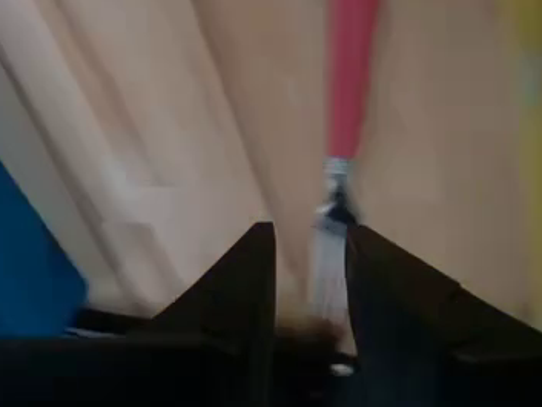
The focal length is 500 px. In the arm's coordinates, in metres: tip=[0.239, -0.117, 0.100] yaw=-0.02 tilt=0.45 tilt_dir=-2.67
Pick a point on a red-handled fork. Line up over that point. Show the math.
Red-handled fork: pixel (350, 39)
Where the gripper would land: (415, 72)
Error right in the picture ≈ -0.025 m
Error up in the picture ≈ 0.013 m
Picture right, in the arm's axes = (cos(yaw), sin(yaw)) = (cos(-0.02), sin(-0.02)) = (1.000, -0.020)
Picture up, in the arm's axes = (-sin(yaw), cos(yaw)) = (0.020, 1.000)
Move = error right × picture right + error up × picture up = -0.025 × (1.000, -0.020) + 0.013 × (0.020, 1.000) = (-0.025, 0.013) m
New position = tip + move = (0.239, -0.117) + (-0.025, 0.013) = (0.214, -0.104) m
Distance to move = √((-0.025)² + 0.013²) = 0.028 m
Already lined up (within 0.02 m)? 0.028 ≥ 0.02, so no
